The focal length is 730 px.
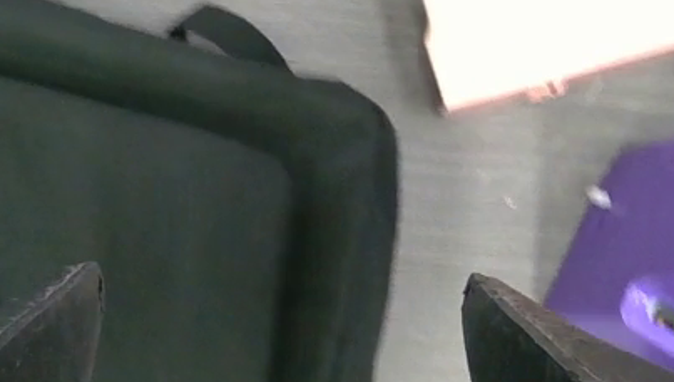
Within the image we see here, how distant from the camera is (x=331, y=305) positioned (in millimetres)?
280

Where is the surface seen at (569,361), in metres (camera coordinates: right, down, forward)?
(0.031, 0.023, 0.097)

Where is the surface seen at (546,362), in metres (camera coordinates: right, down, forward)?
(0.029, 0.024, 0.103)

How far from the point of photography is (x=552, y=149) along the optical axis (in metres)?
0.384

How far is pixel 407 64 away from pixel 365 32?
0.027 meters

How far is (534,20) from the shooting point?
0.346 m

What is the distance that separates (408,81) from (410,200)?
62 mm

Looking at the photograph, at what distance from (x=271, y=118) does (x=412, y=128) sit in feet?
0.410

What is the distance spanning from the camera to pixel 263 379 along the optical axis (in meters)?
0.282

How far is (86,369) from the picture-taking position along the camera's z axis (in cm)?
14.1

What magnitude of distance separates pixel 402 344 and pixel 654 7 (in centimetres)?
20.2

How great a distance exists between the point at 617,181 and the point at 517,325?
0.282 metres

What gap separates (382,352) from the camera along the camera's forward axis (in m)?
0.361

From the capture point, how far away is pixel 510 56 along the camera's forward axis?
34.3 centimetres

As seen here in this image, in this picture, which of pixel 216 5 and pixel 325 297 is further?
pixel 216 5

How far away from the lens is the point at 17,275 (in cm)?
24.4

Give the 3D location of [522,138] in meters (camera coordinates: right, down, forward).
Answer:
(0.095, -0.027, 0.383)

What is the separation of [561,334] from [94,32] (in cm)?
19.5

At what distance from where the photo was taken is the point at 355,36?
0.380 m

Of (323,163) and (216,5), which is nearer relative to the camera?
(323,163)
